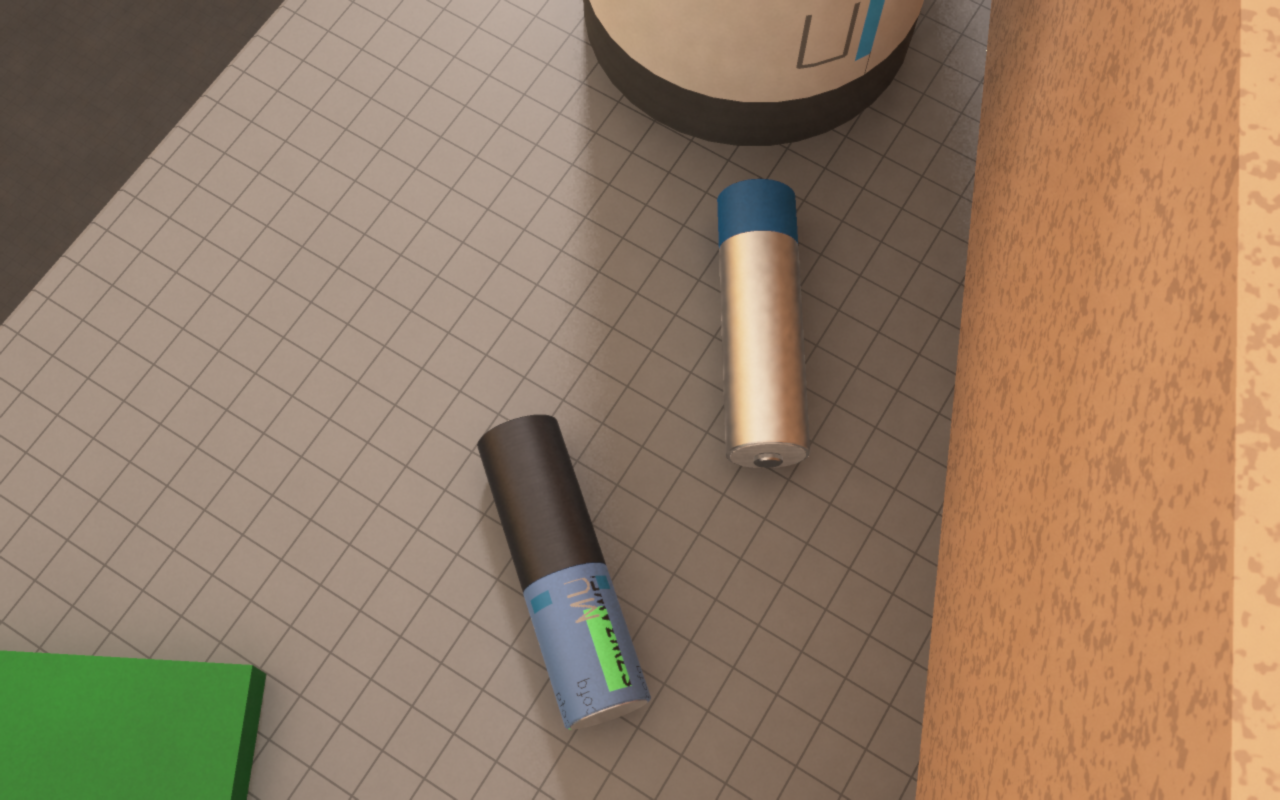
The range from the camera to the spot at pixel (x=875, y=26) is 228mm.
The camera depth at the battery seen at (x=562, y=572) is 209mm.
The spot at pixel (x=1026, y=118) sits 211mm from the camera.
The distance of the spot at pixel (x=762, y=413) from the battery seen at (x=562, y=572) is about 42mm.
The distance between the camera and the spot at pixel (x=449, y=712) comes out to 215mm.
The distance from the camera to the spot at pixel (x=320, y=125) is 255mm.
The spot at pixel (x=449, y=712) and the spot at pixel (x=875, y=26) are 137mm apart.
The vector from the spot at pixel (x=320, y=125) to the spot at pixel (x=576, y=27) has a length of 54mm.
